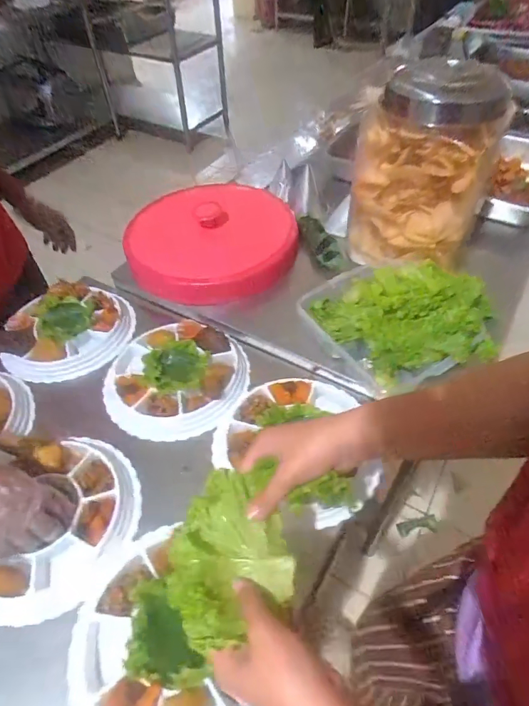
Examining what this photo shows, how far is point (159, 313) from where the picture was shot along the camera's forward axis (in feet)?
2.796

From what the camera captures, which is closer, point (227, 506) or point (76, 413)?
point (227, 506)

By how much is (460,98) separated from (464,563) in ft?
2.058

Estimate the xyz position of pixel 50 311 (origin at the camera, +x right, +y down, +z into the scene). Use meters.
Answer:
(-0.382, -0.073, 0.771)

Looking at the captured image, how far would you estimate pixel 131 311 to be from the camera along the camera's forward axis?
821mm

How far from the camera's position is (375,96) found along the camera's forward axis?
1.220 metres

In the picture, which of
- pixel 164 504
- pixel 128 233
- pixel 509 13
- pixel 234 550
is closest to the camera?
pixel 234 550

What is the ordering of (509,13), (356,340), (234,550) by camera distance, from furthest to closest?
(509,13) > (356,340) > (234,550)

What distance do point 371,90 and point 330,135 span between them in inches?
10.95

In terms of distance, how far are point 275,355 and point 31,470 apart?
1.285ft

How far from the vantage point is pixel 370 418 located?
372mm

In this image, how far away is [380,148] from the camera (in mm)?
693

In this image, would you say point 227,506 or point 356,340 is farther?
point 356,340

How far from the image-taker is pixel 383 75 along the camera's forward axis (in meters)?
1.831

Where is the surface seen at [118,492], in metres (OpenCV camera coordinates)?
(-0.190, 0.182, 0.563)

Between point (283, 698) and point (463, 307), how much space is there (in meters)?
0.534

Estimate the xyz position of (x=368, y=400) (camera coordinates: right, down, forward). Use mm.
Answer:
(161, 73, 665)

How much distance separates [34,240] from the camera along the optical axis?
41.95 inches

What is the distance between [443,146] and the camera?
63.3 centimetres

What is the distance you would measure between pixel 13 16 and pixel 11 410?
228.4cm

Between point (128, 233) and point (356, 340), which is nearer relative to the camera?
point (356, 340)

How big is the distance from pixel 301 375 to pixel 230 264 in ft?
0.782

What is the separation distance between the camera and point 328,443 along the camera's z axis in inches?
14.65
